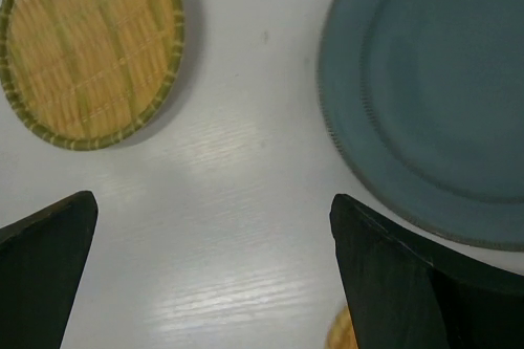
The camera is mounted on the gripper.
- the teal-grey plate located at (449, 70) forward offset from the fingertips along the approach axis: 12 cm.
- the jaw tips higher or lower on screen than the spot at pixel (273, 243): Higher.
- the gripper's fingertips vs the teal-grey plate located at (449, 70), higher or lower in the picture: Lower.
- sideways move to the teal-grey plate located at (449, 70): Right: 14 cm.
